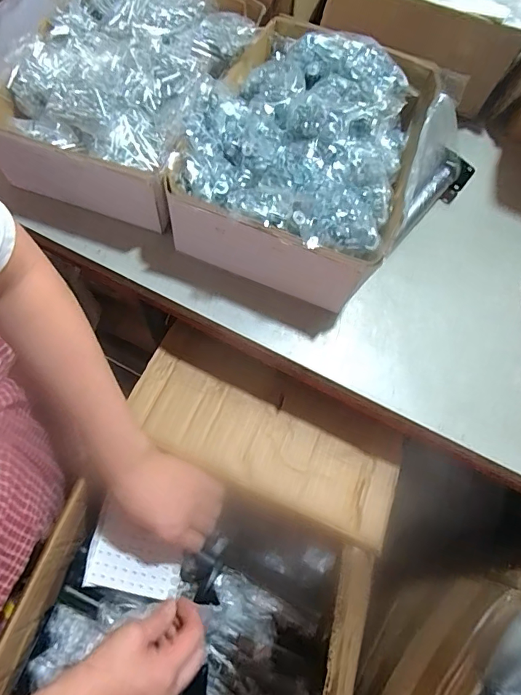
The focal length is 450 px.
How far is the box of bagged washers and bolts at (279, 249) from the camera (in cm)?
51.0
